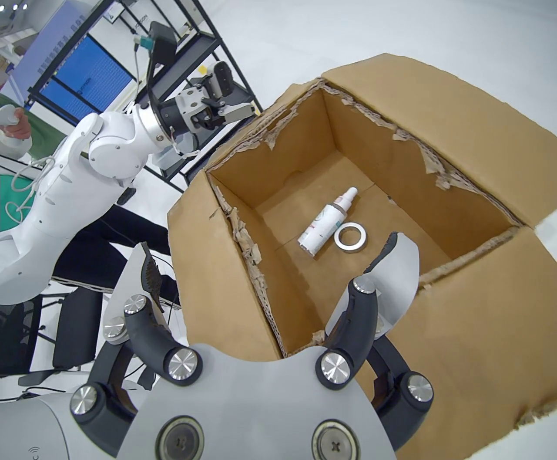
Longest side of the bottle — how long? A rough figure will do.
14 cm

How wide does the hand have to open to take the bottle? A rough figure will do.
4 cm

What depth would a depth sensor at the camera report for the bottle? A rough figure will do.
34 cm

How far is the box from where the picture was taken? A rough figure will do.
19 cm

